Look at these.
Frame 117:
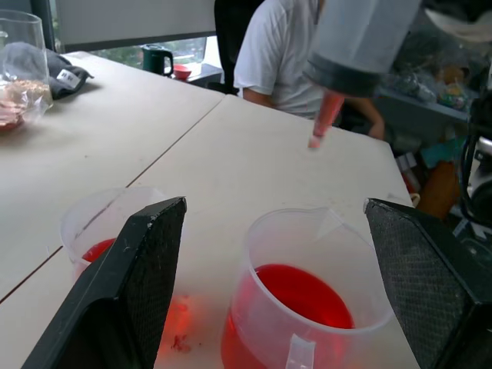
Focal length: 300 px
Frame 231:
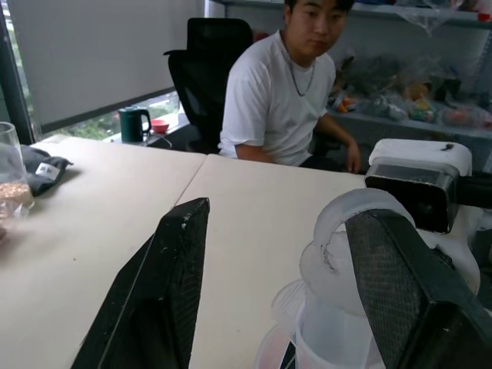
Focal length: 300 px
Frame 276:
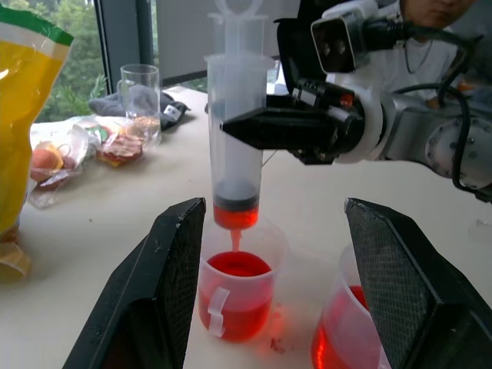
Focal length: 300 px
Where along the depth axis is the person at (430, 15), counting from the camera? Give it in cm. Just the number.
83.0
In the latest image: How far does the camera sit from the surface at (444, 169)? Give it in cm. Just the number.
25.9
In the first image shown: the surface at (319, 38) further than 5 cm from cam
yep
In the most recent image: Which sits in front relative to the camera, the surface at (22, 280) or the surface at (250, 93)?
surface at (250, 93)
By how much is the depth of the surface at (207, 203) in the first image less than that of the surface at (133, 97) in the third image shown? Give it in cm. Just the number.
15.8
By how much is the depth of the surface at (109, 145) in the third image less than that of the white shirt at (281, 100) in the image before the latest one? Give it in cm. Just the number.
47.9
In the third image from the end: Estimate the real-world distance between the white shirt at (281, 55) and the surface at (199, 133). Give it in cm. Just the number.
52.0
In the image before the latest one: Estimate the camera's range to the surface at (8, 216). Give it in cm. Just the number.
38.1
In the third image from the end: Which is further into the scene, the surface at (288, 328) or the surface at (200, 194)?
surface at (200, 194)
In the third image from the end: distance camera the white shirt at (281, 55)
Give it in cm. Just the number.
88.7
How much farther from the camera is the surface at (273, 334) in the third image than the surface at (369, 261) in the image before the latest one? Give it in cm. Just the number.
19.3
